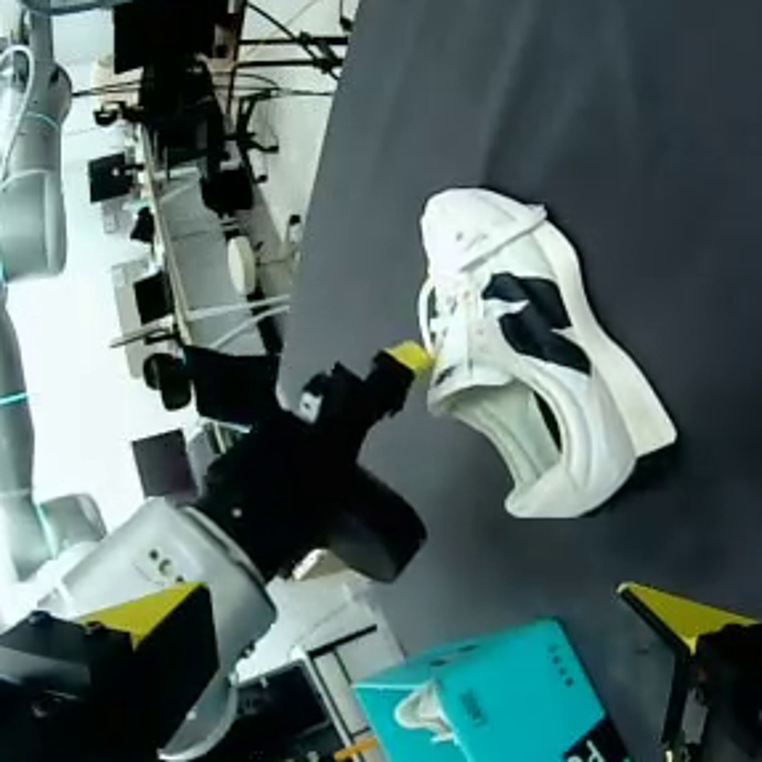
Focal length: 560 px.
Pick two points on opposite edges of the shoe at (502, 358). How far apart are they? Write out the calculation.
True size ≈ 13.4 cm
Edges: (428, 401), (590, 309)
Apparent size = √((590 − 428)² + (401 − 309)²) = 186 px
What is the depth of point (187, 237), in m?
4.05
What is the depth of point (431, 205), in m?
0.46
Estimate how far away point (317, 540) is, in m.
0.30
